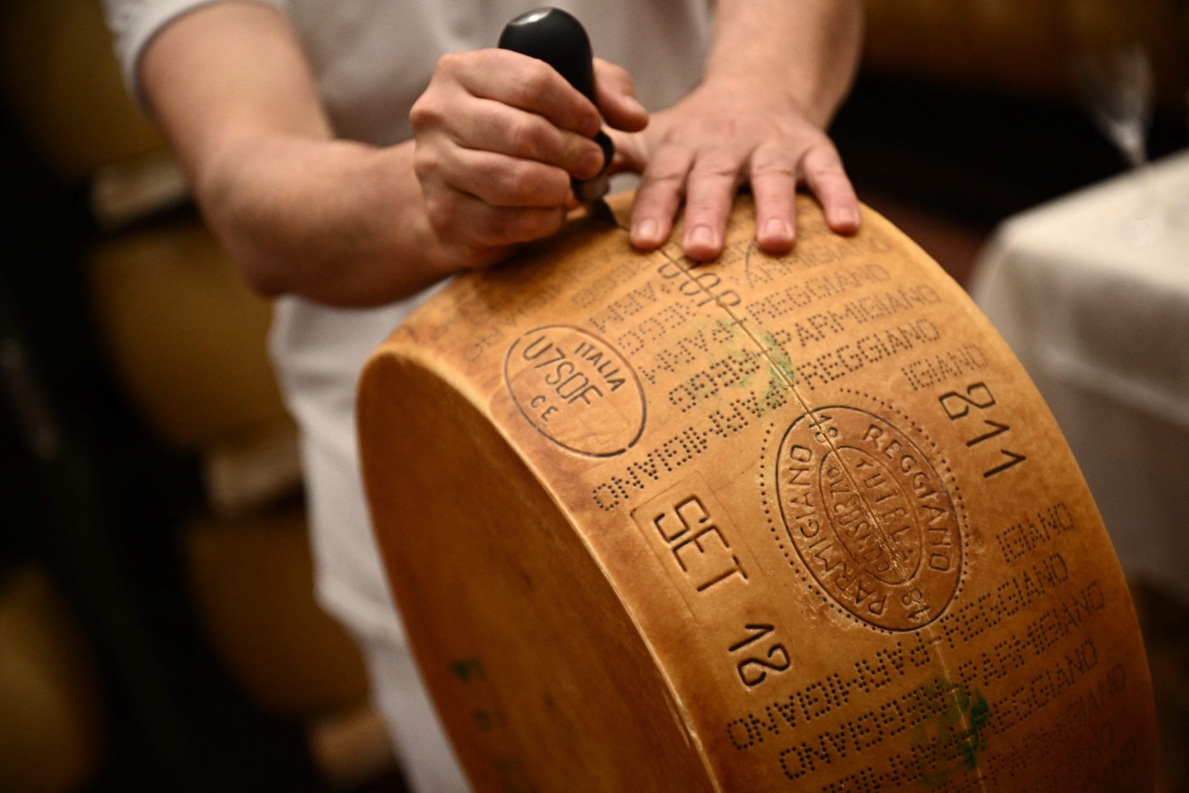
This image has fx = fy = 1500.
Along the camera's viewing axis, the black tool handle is 72.1 centimetres out.
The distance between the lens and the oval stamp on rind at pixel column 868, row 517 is 68.4 centimetres.
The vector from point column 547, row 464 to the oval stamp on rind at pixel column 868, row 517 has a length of 14.9 centimetres.
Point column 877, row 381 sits 70.4 centimetres from the camera.
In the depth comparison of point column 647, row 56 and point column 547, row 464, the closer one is point column 547, row 464.
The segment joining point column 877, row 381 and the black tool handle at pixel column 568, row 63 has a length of 21.1 centimetres.
